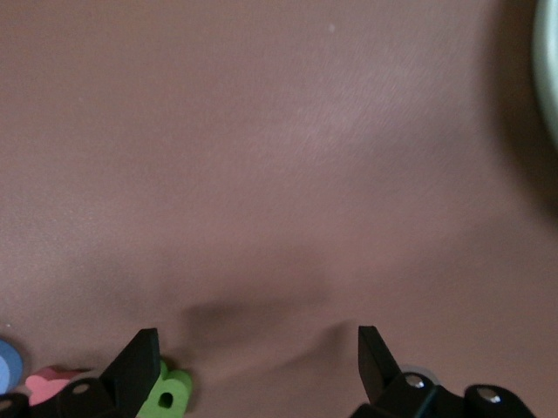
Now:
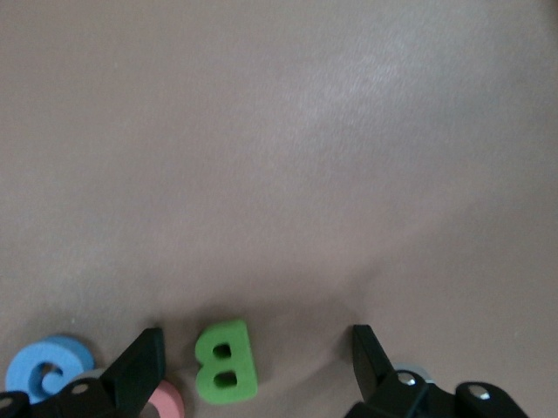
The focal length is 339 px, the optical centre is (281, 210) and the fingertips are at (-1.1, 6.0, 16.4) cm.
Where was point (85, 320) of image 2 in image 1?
[23, 324]
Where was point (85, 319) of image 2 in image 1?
[23, 322]
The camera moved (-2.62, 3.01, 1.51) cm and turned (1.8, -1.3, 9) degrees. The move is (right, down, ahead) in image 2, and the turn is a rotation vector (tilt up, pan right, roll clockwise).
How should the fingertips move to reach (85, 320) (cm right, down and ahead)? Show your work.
Same point in image 1: (23, 324)
Lens distortion: small
Corrected for the turn = (23, 324) rotated by (-1.8, 1.3, -9) degrees = (53, 372)
Parallax in y = 372 - 320 = 52 px
Pixels from centre = 372 - 210 = 162 px
Depth = (focal length * move down - pixels from centre * move ahead) / parallax = (339 * 3.01 - 162 * 1.51) / 52 = (1020.39 - 244.62) / 52 = 775.77 / 52 = 14.9 cm
Right of the camera = (x - centre x) * depth / focal length = (85 - 281) * 14.9 / 339 = -8.6 cm
Down from the camera = (y - centre y) * depth / focal length = (320 - 210) * 14.9 / 339 = 4.8 cm
From the fingertips = (right, down, depth) - fingertips = (-8.6, 4.8, 14.9) - (-1.1, 6.0, 16.4) = (-7.5, -1.2, -1.5) cm
Would closing now pinch that exact spot? no
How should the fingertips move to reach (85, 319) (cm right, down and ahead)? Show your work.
Same point in image 1: (23, 322)
Lens distortion: small
Corrected for the turn = (23, 322) rotated by (-1.8, 1.3, -9) degrees = (53, 370)
Parallax in y = 370 - 319 = 51 px
Pixels from centre = 370 - 210 = 160 px
Depth = (focal length * move down - pixels from centre * move ahead) / parallax = (339 * 3.01 - 160 * 1.51) / 51 = (1020.39 - 241.6) / 51 = 778.79 / 51 = 15.3 cm
Right of the camera ≈ -9.0 cm
Down from the camera ≈ 5.0 cm
From the fingertips = (right, down, depth) - fingertips = (-9.0, 5.0, 15.3) - (-1.1, 6.0, 16.4) = (-7.9, -1.0, -1.1) cm
Would closing now pinch that exact spot? no
